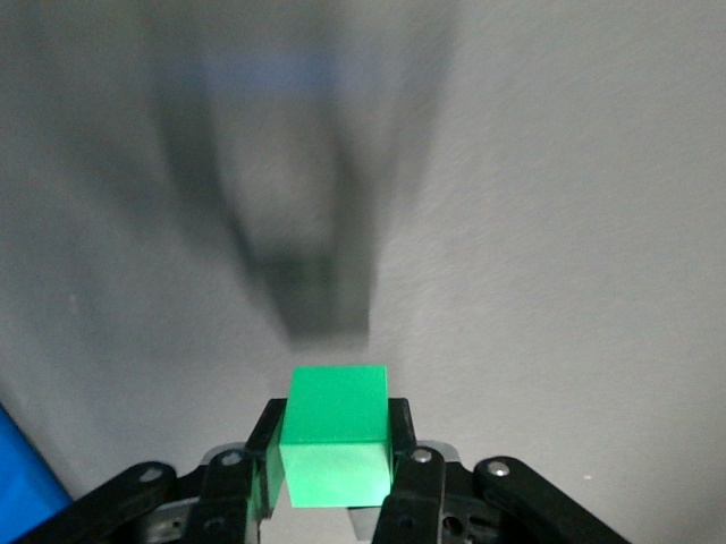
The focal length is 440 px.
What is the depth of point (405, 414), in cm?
14.5
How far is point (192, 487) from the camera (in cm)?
11.4
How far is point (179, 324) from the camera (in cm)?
18.5
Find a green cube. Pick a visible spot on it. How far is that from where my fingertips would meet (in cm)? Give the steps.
Where the fingertips would meet: pixel (338, 443), depth ≈ 16.4 cm
Green cube: pixel (335, 434), depth ≈ 13.7 cm
Ahead = object depth − fingertip depth = 13.7 − 16.4 = -2.7 cm
Right of the fingertips ≈ 0.1 cm
Down from the fingertips ≈ -1.3 cm
Distance = √(ahead² + right² + down²) = √((-2.7)² + 0.1² + (-1.3)²) = 3.0 cm
